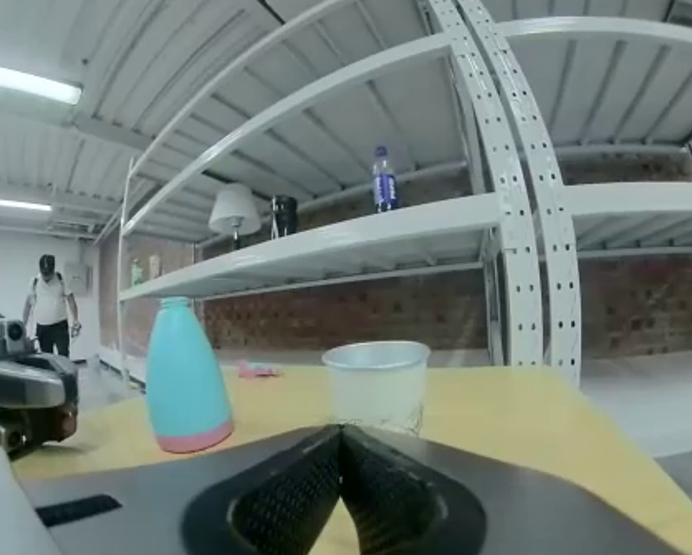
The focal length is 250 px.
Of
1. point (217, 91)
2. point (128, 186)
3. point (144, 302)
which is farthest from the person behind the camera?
point (144, 302)

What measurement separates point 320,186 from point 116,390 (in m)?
3.306

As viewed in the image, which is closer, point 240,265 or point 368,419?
point 368,419

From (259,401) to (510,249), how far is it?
0.439 meters

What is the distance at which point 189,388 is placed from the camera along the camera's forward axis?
18.8 cm

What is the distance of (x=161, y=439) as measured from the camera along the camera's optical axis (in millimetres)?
168

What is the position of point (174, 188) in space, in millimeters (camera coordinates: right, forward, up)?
(-713, 913, 387)

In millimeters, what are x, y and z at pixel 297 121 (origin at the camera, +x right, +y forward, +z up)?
(-152, 727, 494)

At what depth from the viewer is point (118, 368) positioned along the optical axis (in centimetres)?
287.6

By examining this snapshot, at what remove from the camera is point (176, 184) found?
35.45 inches

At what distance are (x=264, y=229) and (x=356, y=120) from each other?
0.997 metres

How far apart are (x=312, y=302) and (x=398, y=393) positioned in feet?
3.987

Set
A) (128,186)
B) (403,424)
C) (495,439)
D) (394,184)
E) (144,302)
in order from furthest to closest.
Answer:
(144,302) → (128,186) → (394,184) → (495,439) → (403,424)

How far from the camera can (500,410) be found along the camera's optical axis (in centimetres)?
22.2

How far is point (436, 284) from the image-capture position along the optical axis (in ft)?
3.367

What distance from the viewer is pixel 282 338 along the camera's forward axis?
1.408 m

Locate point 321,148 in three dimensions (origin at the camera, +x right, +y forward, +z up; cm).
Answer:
(-8.8, 88.8, 48.3)

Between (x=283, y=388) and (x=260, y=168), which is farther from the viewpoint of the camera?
(x=260, y=168)

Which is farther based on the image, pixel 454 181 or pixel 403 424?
pixel 454 181

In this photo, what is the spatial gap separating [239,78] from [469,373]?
130.2 cm

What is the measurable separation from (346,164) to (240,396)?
956 mm

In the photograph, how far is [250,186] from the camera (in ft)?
3.581

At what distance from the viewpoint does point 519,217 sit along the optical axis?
35.0 cm
